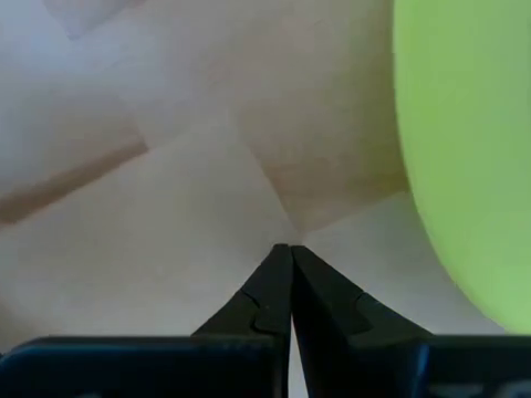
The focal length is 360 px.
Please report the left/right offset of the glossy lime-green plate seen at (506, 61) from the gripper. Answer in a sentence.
I need to move sideways to line up with the glossy lime-green plate, and the move is 1.9 inches to the right.
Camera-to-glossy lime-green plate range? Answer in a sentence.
From the look of it, the glossy lime-green plate is 3.4 inches from the camera.
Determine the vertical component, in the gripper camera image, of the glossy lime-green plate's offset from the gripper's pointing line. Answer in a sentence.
In gripper coordinates, the vertical delta from the gripper's pointing axis to the glossy lime-green plate is 2.3 inches up.
